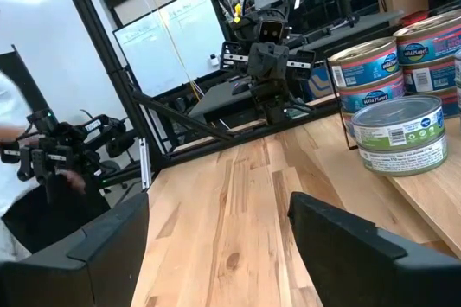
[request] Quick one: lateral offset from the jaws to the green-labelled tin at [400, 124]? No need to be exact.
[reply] 20 centimetres right
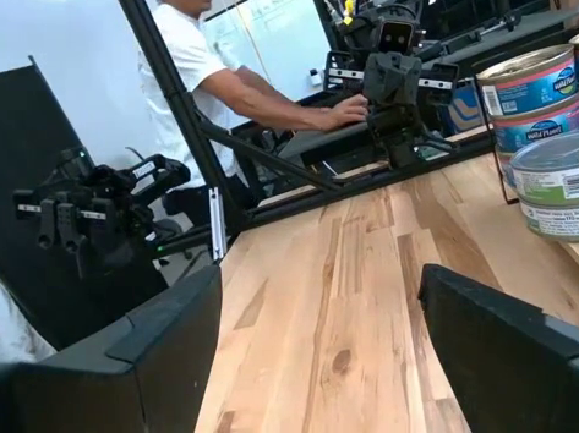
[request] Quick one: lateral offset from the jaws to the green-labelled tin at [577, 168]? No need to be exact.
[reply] 20 centimetres right
